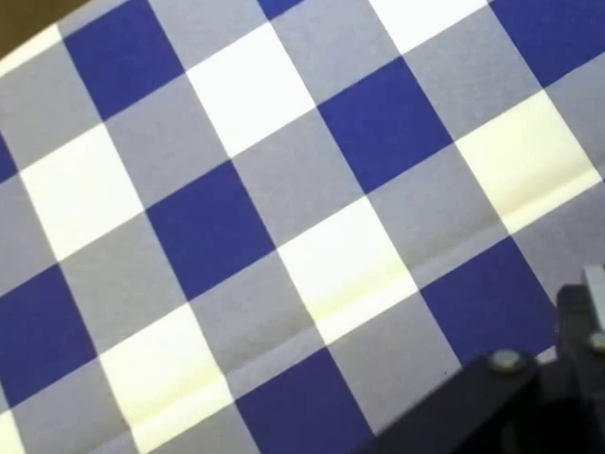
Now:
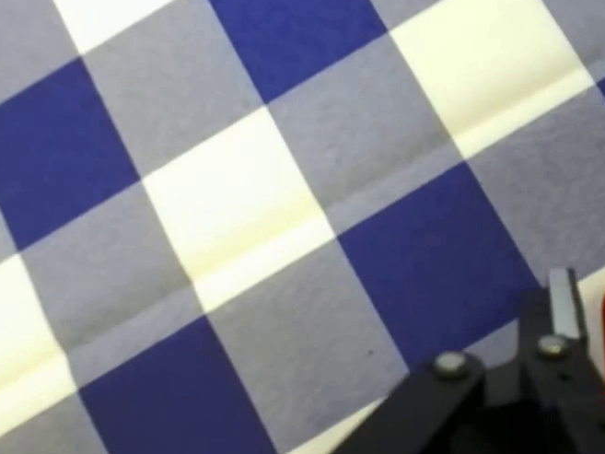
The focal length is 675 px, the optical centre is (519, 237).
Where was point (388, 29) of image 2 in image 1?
[453, 140]
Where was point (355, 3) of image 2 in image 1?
[429, 121]
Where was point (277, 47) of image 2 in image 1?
[373, 153]
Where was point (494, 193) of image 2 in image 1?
[532, 259]
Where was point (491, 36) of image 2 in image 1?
[528, 145]
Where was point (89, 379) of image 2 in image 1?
[242, 393]
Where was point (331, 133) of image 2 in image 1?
[413, 216]
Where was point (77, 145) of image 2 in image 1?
[229, 224]
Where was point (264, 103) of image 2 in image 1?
[365, 194]
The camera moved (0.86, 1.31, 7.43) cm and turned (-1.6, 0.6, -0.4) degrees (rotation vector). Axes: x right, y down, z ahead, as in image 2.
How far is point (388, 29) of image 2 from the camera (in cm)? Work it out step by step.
In image 1: (453, 140)
Lens distortion: small
Corrected for the turn = (453, 140) rotated by (1.6, -0.6, 0.4) degrees = (446, 120)
Shift in y = 120 - 29 = 91 px
Pixels from centre = 120 - 237 = -117 px
Depth = (focal length * move down - pixels from centre * move ahead) / shift = (675 * 1.31 - (-117) * 7.43) / 91 = (884.25 - (-869.31)) / 91 = 1753.56 / 91 = 19.3 cm
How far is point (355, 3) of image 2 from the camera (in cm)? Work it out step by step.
In image 1: (429, 121)
Lens distortion: small
Corrected for the turn = (429, 121) rotated by (1.6, -0.6, 0.4) degrees = (422, 101)
Shift in y = 101 - 3 = 98 px
Pixels from centre = 101 - 237 = -136 px
Depth = (focal length * move down - pixels from centre * move ahead) / shift = (675 * 1.31 - (-136) * 7.43) / 98 = (884.25 - (-1010.48)) / 98 = 1894.73 / 98 = 19.3 cm
